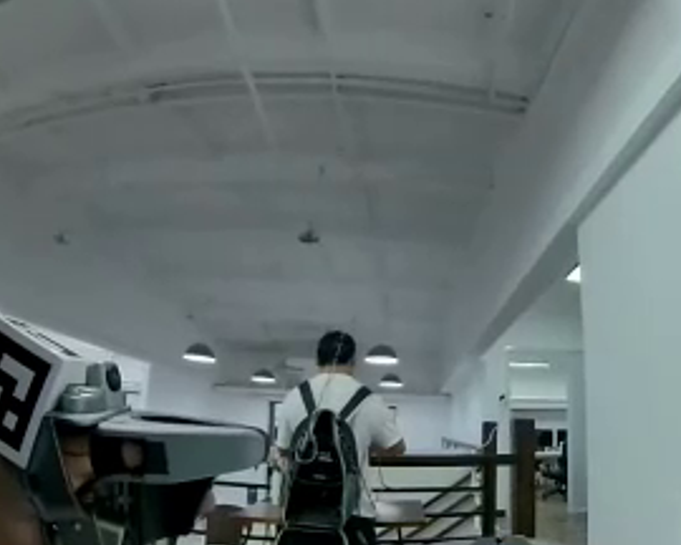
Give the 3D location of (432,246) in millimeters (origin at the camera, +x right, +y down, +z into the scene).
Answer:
(1180, -370, 5012)

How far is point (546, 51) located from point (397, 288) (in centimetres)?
440.4

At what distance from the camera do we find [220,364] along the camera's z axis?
7002 mm

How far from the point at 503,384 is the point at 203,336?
18.059ft

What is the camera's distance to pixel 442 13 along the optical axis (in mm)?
2217

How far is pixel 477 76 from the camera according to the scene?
2.467 m

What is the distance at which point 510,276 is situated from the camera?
2561mm

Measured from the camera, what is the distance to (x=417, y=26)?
2.338 meters

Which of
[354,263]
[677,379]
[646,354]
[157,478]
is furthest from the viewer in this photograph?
[354,263]

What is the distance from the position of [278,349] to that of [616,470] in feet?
21.699

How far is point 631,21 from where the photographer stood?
1.076 metres

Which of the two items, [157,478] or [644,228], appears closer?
[157,478]

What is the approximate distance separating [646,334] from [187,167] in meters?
4.595

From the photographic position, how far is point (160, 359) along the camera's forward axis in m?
6.958

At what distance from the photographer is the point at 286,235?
5.403m

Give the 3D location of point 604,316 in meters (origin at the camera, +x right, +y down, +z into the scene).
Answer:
(0.973, 0.140, 1.189)

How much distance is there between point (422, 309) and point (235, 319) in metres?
3.657

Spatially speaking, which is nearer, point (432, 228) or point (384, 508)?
point (384, 508)

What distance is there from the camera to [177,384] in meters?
6.858

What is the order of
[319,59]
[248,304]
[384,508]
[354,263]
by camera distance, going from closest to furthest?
[384,508] → [319,59] → [354,263] → [248,304]

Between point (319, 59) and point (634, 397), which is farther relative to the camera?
point (319, 59)

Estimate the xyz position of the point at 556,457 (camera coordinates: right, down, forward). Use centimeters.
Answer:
(269.8, 244.5, 402.6)

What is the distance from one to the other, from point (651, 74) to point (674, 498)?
1.345 meters
